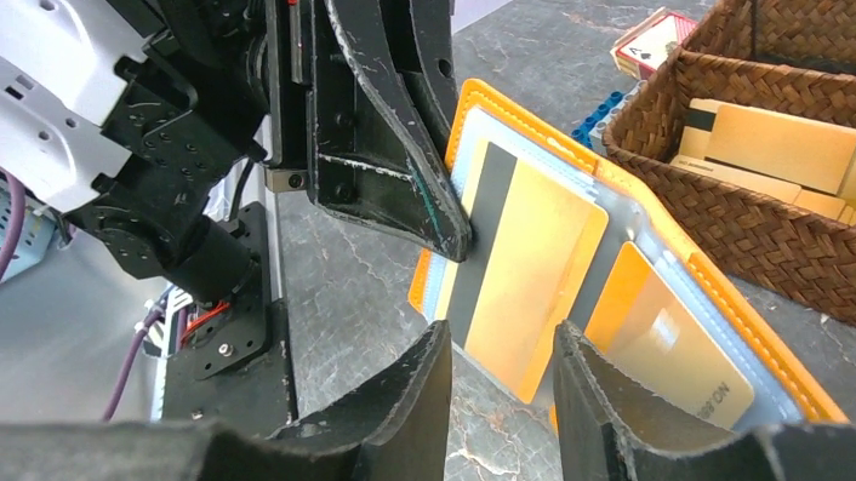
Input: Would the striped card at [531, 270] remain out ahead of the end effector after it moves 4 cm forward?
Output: No
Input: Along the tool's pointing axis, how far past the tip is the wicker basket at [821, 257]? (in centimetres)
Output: I'd say 8.5 cm.
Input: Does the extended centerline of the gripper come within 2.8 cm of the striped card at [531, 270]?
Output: Yes
